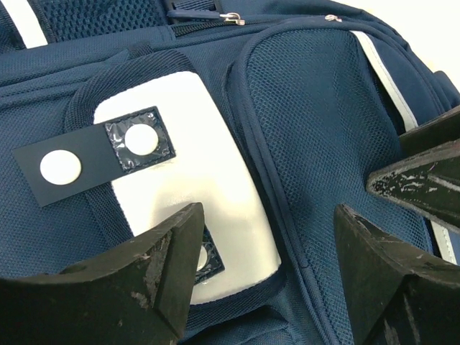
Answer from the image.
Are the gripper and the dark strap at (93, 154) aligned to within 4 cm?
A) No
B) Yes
A)

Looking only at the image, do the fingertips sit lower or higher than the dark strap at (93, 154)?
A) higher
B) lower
B)

